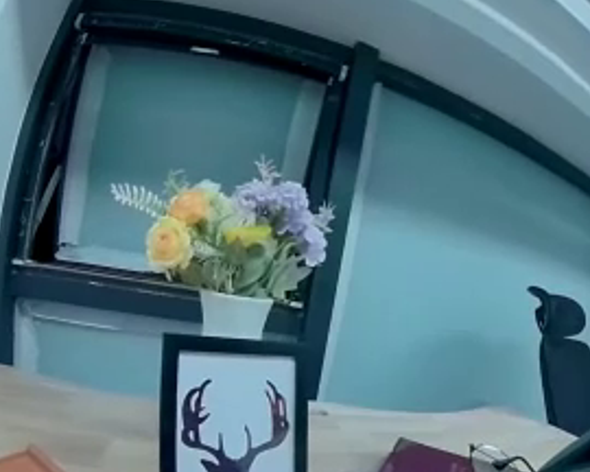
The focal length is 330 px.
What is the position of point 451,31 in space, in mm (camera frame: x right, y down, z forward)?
(422, -613, 864)

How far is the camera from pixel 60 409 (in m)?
0.433

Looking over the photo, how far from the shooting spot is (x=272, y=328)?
92.4cm

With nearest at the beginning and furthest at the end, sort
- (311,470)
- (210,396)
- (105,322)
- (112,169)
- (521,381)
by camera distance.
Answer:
(210,396)
(311,470)
(105,322)
(112,169)
(521,381)

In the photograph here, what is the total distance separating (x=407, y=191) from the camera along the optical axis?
1.130 metres

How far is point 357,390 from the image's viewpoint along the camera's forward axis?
1.037 metres

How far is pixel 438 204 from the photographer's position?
1151 mm

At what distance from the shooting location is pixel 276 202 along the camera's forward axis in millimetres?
376

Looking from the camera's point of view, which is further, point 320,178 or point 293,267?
point 320,178

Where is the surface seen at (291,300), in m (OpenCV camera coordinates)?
(-0.012, 0.188, 0.960)

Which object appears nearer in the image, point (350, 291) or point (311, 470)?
point (311, 470)

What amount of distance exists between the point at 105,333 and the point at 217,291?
0.768 m

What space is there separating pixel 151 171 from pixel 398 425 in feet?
3.267

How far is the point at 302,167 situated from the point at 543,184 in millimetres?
1082

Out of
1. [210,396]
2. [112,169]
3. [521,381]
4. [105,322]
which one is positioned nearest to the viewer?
[210,396]

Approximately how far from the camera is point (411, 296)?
3.617 feet

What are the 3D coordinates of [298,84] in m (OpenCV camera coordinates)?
(0.004, -0.516, 1.125)

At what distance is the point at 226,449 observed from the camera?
27.0 cm

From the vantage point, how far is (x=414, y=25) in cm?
89.1

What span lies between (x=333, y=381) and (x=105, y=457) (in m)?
0.817

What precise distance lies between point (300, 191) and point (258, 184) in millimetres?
47

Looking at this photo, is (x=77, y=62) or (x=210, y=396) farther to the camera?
(x=77, y=62)

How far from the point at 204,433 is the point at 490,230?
1283mm
